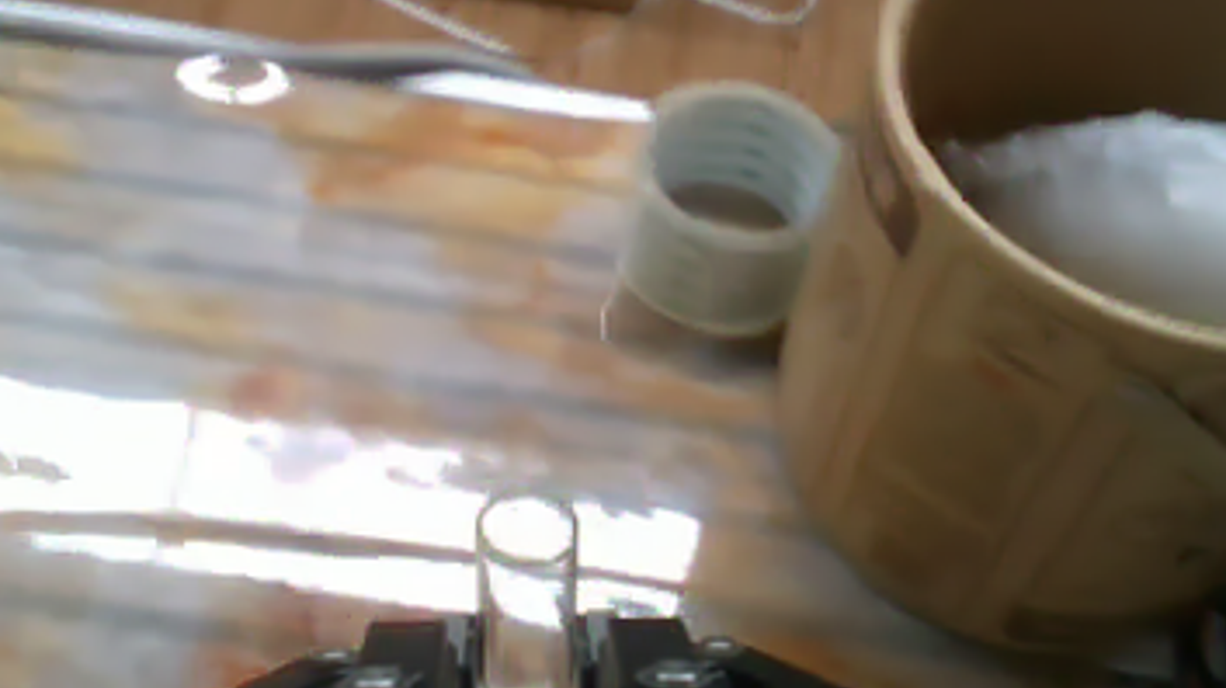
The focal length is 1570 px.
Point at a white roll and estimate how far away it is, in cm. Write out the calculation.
Pixel: (741, 151)
Edges: (696, 328), (758, 89)
Size in the image = √((758 − 696)² + (328 − 89)²) = 247 px
Real size ≈ 10.8 cm
Distance = focal length × real size / size in the image = 1570 × 10.8 / 247 = 68.6 cm
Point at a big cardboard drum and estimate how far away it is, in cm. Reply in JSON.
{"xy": [1057, 446], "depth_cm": 48.8}
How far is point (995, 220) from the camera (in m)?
0.55
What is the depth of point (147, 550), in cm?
59.4
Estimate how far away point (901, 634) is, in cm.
60.1
